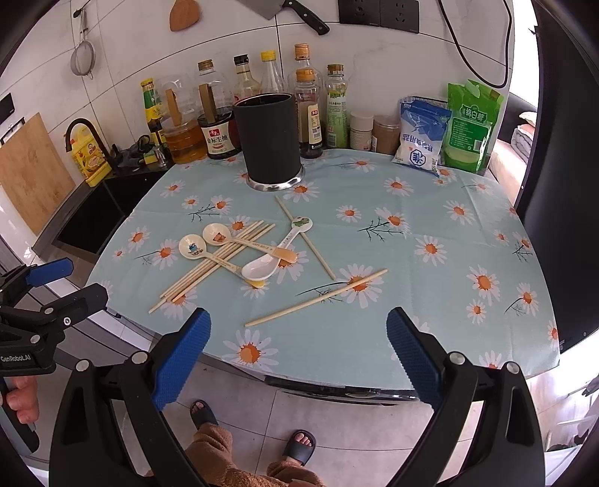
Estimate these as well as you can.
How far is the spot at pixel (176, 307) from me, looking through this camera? about 0.279 m
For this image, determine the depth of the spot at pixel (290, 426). about 0.826 m
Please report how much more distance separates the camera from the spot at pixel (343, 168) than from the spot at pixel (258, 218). about 0.074 m
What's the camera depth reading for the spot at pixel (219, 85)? about 0.410 m
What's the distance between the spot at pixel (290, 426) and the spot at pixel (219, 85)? about 1.265 m
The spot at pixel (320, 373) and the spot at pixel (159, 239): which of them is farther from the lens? the spot at pixel (159, 239)
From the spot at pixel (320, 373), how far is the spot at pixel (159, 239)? about 0.345 m
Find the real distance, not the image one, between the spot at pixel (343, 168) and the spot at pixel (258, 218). about 0.210 m
